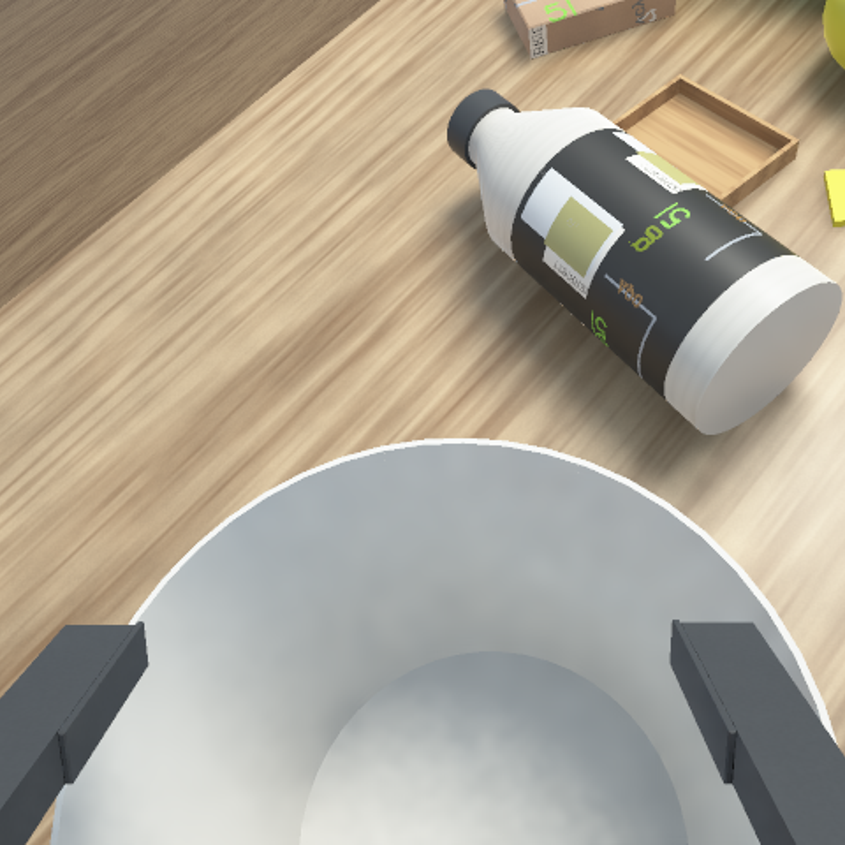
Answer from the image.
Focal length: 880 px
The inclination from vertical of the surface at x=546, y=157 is 70°.
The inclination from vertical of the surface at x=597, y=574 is 11°.
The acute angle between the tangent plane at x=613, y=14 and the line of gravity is 0°.
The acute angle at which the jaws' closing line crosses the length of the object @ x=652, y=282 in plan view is 55°.
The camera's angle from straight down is 33°.
